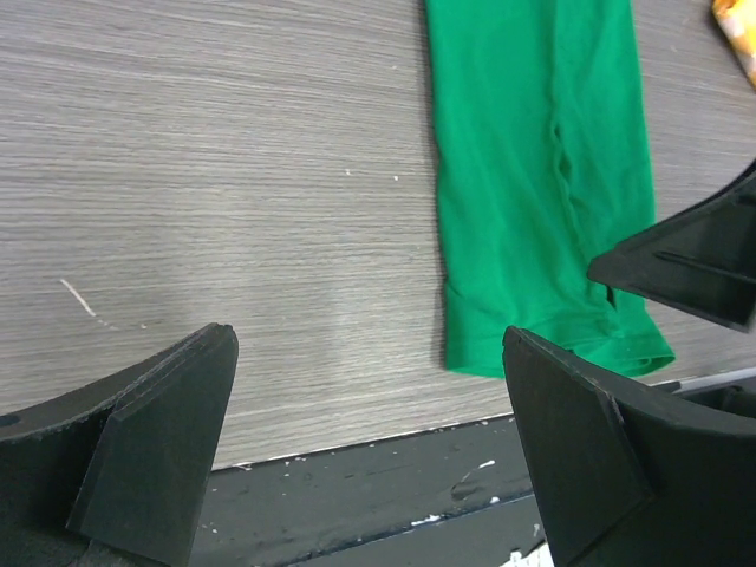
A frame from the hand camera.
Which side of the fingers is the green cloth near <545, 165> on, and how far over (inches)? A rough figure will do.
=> The lateral shift required before the jaws line up with the green cloth near <545, 165> is 5 inches to the right.
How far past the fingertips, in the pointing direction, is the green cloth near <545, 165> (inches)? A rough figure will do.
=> Along the gripper's pointing direction, the green cloth near <545, 165> lies ahead of the fingertips by 9 inches.
